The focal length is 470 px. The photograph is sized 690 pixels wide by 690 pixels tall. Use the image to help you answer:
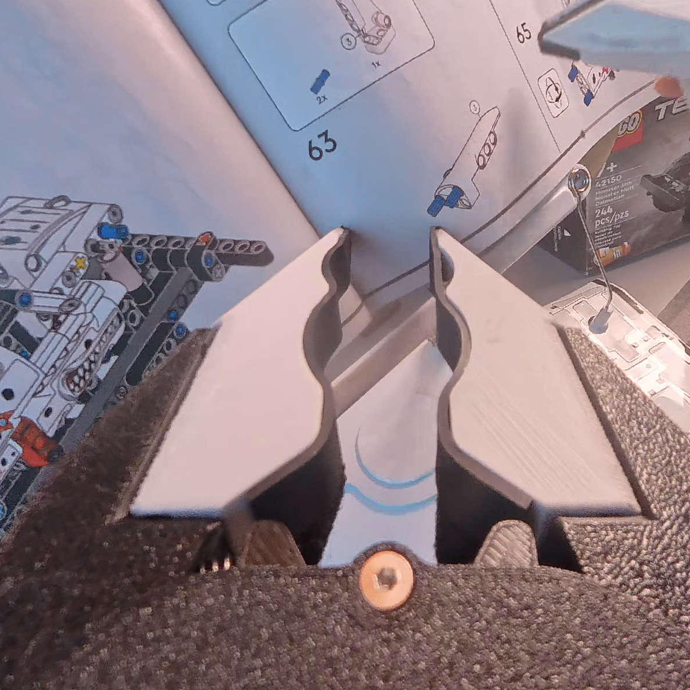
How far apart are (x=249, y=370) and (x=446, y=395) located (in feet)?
0.119

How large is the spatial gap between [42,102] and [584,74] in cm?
18.9

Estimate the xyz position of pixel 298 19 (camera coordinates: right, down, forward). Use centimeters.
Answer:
(-1.3, -9.3, 12.4)

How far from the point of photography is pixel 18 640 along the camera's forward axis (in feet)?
0.196

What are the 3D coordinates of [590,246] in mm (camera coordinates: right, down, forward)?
(181, -73, 318)

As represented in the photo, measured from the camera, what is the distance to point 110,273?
13.0 centimetres

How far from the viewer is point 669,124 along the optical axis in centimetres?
25.2

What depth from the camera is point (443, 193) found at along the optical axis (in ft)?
0.479

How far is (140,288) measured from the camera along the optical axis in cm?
13.3

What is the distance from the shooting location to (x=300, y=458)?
2.85 inches

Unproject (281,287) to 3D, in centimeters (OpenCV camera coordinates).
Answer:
(-1.4, -1.4, 10.9)

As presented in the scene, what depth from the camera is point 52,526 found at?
69 mm

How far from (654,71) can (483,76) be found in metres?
0.053

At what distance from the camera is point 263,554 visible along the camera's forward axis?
0.063 m

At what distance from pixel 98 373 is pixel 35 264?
0.031 m

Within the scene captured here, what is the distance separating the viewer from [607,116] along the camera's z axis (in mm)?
180
